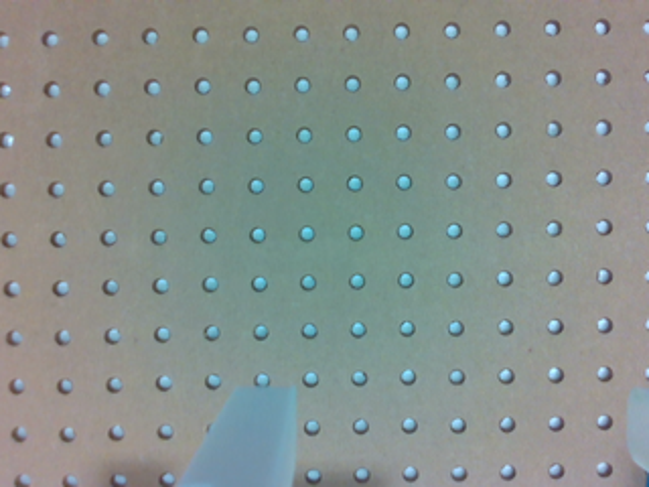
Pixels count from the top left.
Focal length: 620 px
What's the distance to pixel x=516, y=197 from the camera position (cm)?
31.9 cm.
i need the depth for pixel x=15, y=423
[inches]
12.8 in.
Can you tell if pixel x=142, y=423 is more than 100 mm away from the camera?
Yes.
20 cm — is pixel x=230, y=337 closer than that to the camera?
No.
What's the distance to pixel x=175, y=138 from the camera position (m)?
0.318 m.
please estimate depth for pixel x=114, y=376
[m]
0.323 m.
